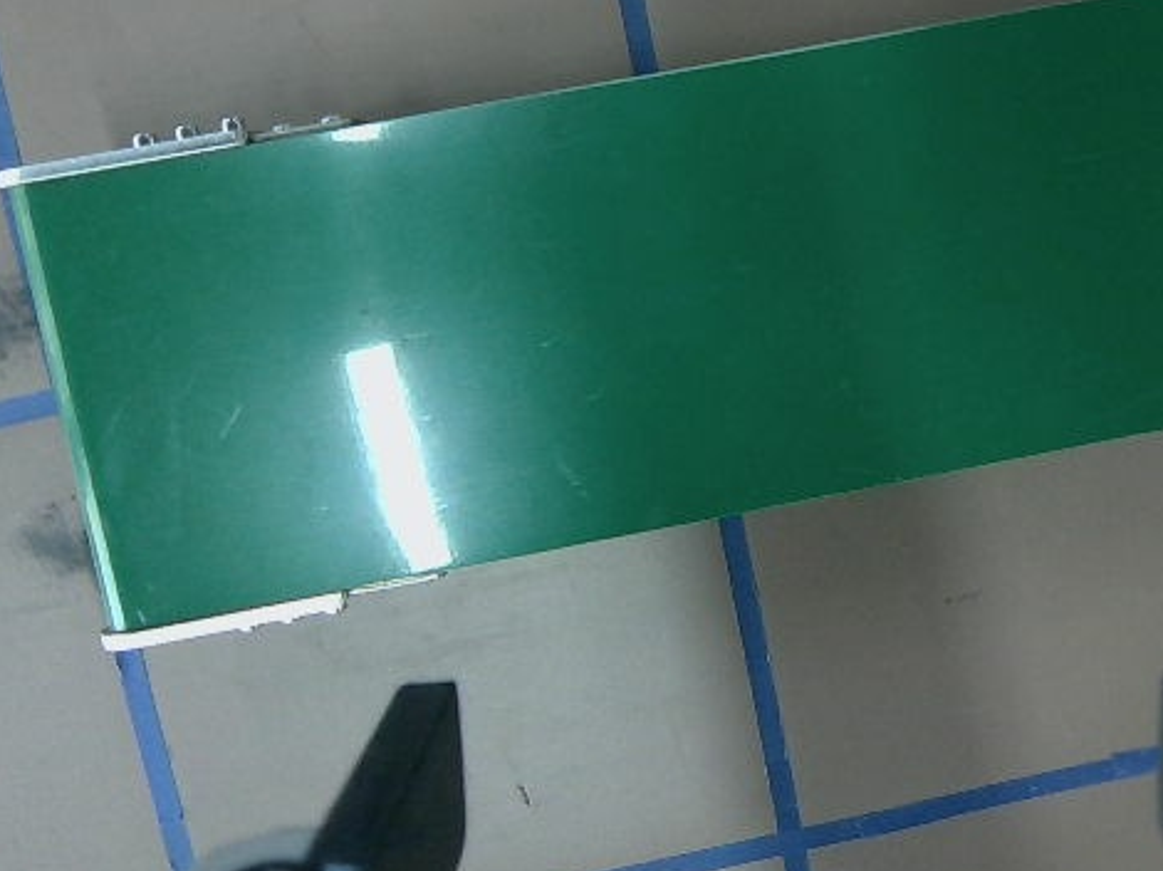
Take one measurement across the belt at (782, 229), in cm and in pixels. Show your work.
Real size ≈ 14.8 cm
Endpoints: (754, 60), (826, 494)
Apparent size = √((826 − 754)² + (494 − 60)²) = 440 px
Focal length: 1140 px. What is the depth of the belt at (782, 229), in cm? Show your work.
Depth = focal length × real size / apparent size = 1140 × 14.8 / 440 = 38.3 cm
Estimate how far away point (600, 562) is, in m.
0.458
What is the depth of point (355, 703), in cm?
45.6
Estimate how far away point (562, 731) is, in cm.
46.2
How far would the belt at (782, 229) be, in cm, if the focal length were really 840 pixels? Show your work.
Depth = focal length × real size / apparent size = 840 × 14.8 / 440 = 28.3 cm
